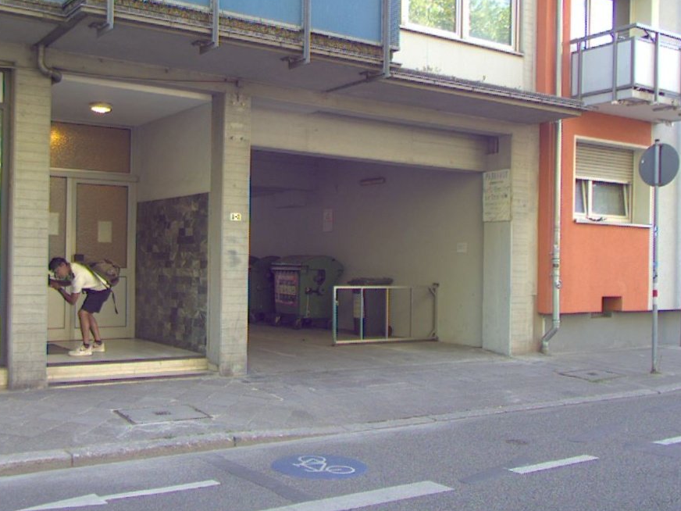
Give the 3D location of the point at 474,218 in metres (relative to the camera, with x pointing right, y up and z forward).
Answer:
(2.18, 0.60, 13.37)

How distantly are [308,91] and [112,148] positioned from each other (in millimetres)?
3282

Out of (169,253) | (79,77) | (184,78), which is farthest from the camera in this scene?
(169,253)

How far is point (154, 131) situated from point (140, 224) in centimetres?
133

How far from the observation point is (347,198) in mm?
15877

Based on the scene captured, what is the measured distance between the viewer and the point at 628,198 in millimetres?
14874

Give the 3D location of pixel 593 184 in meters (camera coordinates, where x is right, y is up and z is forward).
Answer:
(4.40, 1.21, 14.52)

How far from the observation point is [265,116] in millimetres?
10377

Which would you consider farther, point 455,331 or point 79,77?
point 455,331

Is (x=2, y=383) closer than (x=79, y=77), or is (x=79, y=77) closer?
(x=2, y=383)

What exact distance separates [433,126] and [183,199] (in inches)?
176

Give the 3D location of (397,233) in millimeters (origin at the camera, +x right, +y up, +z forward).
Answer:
(1011, 408, 14754)

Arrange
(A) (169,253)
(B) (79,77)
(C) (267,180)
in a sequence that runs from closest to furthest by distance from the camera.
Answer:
(B) (79,77)
(A) (169,253)
(C) (267,180)

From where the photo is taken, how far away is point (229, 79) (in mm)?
9479

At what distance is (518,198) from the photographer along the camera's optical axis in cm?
1284

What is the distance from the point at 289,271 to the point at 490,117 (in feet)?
16.7

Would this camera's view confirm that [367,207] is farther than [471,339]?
Yes

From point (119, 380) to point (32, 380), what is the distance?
982 mm

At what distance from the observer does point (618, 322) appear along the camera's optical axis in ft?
47.8

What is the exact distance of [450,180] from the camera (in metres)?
13.8

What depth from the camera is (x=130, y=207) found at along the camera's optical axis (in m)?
11.2

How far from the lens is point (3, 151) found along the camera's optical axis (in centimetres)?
768

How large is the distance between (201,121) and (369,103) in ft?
8.18
